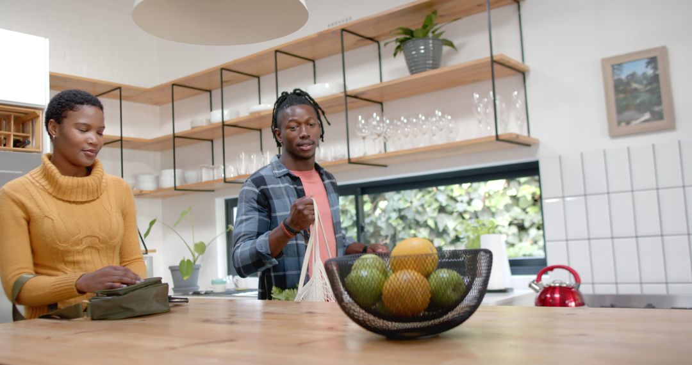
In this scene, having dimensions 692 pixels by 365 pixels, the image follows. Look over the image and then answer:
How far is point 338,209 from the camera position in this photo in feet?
6.93

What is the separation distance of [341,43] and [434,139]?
30.1 inches

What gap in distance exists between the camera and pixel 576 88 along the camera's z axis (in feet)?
9.49

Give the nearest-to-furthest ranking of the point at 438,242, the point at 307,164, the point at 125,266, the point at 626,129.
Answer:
the point at 125,266, the point at 307,164, the point at 626,129, the point at 438,242

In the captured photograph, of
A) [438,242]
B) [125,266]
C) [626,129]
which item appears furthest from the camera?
[438,242]

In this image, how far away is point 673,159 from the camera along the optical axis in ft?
8.61

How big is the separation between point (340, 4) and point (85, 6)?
204cm

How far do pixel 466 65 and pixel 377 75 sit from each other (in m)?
0.73

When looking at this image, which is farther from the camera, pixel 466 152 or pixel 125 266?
pixel 466 152

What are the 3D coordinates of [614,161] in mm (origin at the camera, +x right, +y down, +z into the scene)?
(1180, -91, 2758)

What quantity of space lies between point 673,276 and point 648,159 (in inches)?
19.7

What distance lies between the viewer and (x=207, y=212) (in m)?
4.48

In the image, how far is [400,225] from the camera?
3.62 m

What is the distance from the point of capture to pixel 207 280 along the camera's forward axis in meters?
4.43

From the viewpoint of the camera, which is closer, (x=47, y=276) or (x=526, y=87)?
(x=47, y=276)

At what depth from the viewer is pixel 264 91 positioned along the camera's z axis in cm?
418

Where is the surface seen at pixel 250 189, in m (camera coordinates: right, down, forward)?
(-0.29, 0.02, 1.95)

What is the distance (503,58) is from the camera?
2.82 meters

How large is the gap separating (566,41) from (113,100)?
128 inches

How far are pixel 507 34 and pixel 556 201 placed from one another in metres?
0.86

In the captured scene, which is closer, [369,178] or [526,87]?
[526,87]

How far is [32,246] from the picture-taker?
1.60m

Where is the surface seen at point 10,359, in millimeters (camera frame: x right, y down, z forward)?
(-459, 242, 859)
